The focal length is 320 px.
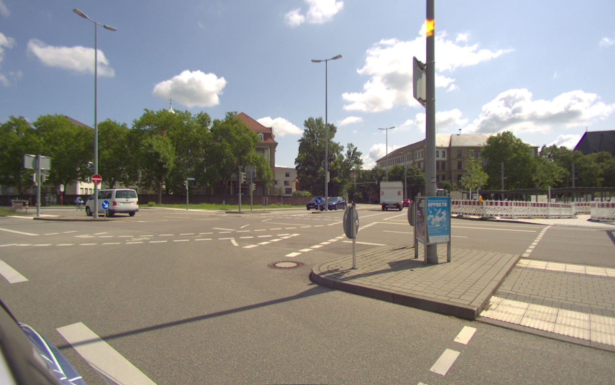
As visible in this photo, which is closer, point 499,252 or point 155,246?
point 499,252

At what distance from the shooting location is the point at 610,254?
7.65 metres

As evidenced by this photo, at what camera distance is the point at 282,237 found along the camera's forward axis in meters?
11.4

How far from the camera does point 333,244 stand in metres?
9.83

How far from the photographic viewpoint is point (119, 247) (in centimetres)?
979

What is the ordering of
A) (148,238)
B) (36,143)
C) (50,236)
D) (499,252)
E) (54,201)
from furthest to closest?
(54,201), (36,143), (50,236), (148,238), (499,252)

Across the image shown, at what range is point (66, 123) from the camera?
67.9 meters

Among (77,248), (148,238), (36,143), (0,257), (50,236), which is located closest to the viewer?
(0,257)

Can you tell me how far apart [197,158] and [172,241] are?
6187 cm

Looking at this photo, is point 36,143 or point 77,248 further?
point 36,143

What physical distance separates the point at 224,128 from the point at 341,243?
212ft

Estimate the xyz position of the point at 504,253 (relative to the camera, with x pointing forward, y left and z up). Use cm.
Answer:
(797, -503, -150)

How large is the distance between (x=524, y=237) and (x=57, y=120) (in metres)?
79.7

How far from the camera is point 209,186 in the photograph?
62774 millimetres

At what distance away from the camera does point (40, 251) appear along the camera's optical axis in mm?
9247

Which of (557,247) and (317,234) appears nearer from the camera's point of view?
(557,247)

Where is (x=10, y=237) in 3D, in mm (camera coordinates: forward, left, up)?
(12789, 11715, -1801)

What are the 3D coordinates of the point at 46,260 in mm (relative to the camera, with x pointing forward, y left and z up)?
(7809, 6254, -1629)

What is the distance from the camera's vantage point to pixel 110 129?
6037 cm

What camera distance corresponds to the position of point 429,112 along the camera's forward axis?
6.07m

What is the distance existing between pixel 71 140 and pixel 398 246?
76189 millimetres

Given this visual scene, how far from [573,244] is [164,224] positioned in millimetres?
17645

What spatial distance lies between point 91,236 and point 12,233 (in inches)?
213
